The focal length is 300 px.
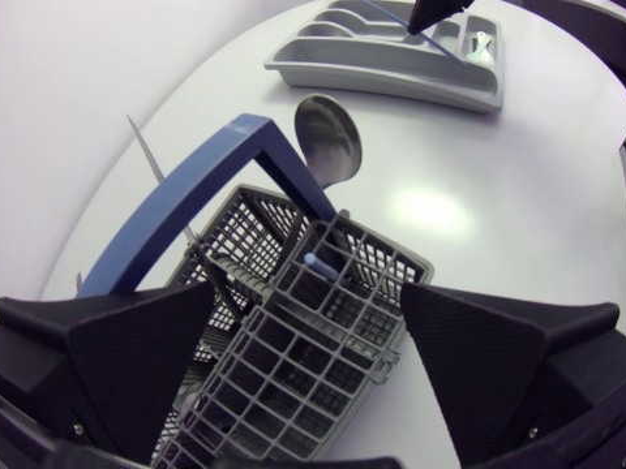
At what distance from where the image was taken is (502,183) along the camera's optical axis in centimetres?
27.4

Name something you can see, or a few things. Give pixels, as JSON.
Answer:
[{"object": "basket", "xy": [294, 371]}]

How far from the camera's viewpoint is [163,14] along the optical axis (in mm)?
488

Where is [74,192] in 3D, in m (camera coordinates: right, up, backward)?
(-0.502, 0.079, -0.471)

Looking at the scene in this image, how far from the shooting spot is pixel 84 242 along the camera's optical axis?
439mm

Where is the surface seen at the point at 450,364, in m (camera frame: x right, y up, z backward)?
(0.039, -0.038, -0.072)

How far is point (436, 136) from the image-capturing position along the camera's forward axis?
0.33m

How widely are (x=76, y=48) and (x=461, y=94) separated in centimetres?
68.3

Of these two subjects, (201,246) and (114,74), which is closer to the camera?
(201,246)

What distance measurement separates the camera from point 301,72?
0.40 metres

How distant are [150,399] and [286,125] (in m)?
0.40

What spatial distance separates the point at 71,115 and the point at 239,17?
0.56m

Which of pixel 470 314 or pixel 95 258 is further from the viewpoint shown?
pixel 95 258

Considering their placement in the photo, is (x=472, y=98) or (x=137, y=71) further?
(x=137, y=71)

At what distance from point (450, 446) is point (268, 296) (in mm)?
207

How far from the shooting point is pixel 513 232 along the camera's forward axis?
9.82 inches

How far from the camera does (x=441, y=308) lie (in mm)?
79

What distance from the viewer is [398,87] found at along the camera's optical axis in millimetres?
350
